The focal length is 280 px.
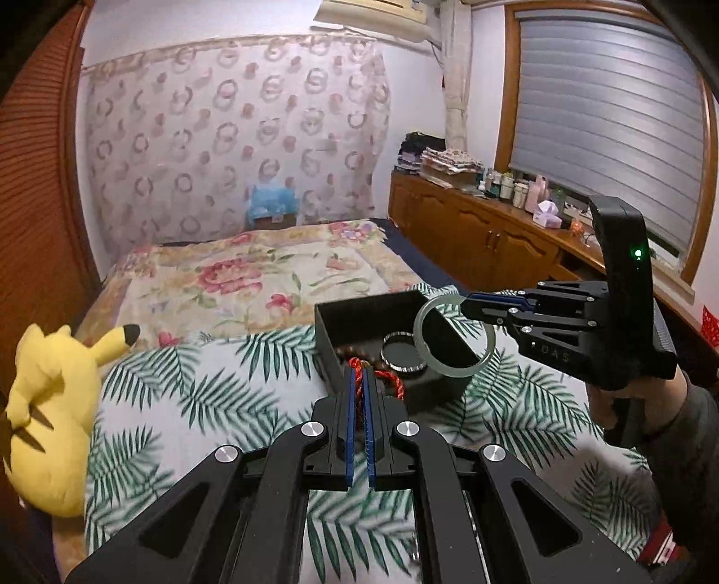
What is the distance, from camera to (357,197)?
2.09m

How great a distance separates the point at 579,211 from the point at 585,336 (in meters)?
1.64

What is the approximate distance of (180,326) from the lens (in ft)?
2.34

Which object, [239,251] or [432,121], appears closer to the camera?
[239,251]

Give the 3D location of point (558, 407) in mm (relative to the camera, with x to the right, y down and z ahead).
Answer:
(242, 123, 256)

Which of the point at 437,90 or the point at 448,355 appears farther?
the point at 437,90

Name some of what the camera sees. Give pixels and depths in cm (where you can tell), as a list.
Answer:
- dark metal-edged ring (401,356)
- open black box (359,314): 31.4 cm

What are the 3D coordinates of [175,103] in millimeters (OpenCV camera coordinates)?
(-1221, -1346, 1145)

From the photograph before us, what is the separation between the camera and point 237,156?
1.59 metres

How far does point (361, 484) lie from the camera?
19.2cm

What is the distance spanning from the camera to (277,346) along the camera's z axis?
314mm

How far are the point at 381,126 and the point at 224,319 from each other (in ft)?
6.20

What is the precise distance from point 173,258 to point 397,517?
1.32 m

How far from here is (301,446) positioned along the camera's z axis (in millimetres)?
71

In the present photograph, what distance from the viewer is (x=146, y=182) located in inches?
53.03

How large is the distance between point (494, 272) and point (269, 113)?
1.80 m

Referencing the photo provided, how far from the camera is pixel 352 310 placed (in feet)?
1.01
